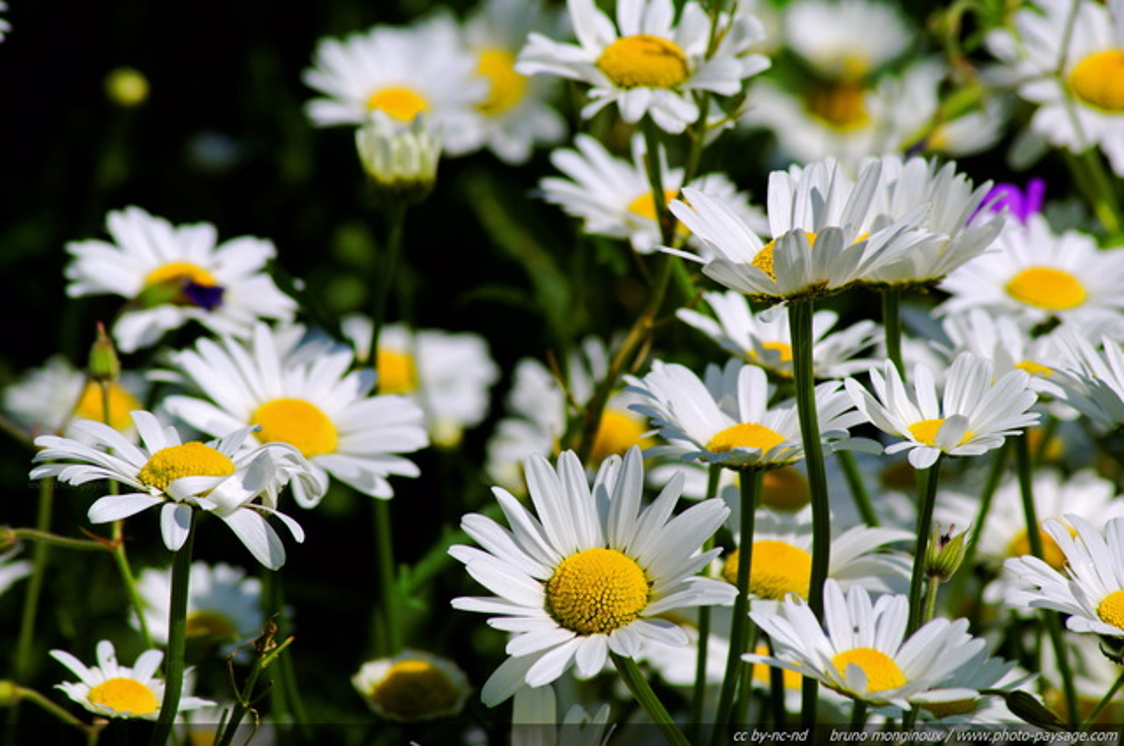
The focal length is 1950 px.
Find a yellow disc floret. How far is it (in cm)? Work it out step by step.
Position in the image: (596, 592)
Edges: (547, 601), (647, 583)
Span in pixels = √((647 − 547)² + (601 − 583)²) = 102 px
Actual span ≈ 1.5 cm
Depth = focal length × actual span ÷ span in pixels = 1950 × 1.5 ÷ 102 = 28.7 cm
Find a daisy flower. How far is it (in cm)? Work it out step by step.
Position in the image: (587, 567)
Edges: (453, 606), (724, 504)
Span in pixels = √((724 − 453)² + (606 − 504)²) = 290 px
Actual span ≈ 4.4 cm
Depth = focal length × actual span ÷ span in pixels = 1950 × 4.4 ÷ 290 = 29.6 cm
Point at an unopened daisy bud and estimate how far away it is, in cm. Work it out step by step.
Position in the image: (399, 158)
Edges: (371, 118), (427, 195)
Span in pixels = √((427 − 371)² + (195 − 118)²) = 95 px
Actual span ≈ 1.9 cm
Depth = focal length × actual span ÷ span in pixels = 1950 × 1.9 ÷ 95 = 39.0 cm
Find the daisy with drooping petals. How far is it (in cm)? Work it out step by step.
Position in the image: (183, 478)
Edges: (36, 443), (320, 492)
Span in pixels = √((320 − 36)² + (492 − 443)²) = 288 px
Actual span ≈ 4.3 cm
Depth = focal length × actual span ÷ span in pixels = 1950 × 4.3 ÷ 288 = 29.1 cm
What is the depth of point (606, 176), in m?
0.434
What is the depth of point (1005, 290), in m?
0.396
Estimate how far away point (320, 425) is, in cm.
36.0
